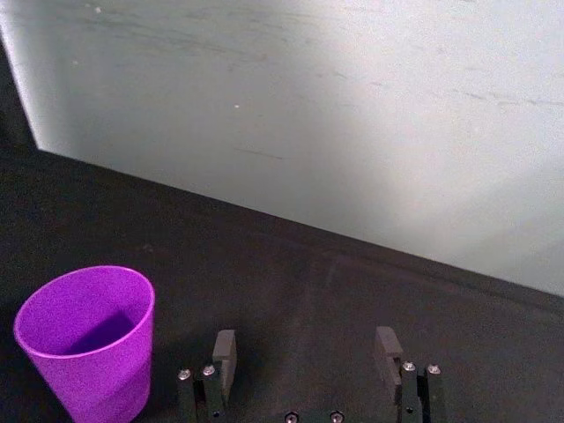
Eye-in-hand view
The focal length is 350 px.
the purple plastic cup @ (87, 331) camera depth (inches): 8.5
